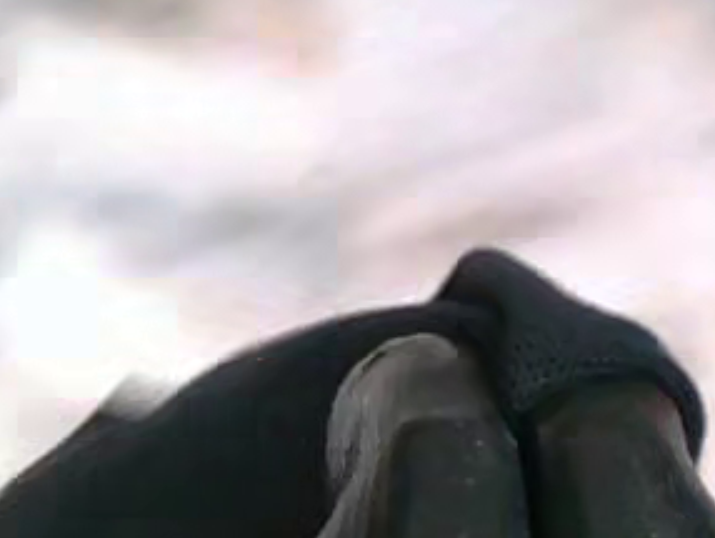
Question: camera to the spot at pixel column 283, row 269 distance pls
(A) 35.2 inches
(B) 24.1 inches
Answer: A

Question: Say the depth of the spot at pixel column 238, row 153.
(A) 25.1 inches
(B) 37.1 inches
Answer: B

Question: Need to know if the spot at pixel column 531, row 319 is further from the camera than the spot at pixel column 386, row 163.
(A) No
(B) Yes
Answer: A

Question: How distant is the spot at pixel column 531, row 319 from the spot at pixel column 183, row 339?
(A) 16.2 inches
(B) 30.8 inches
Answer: B

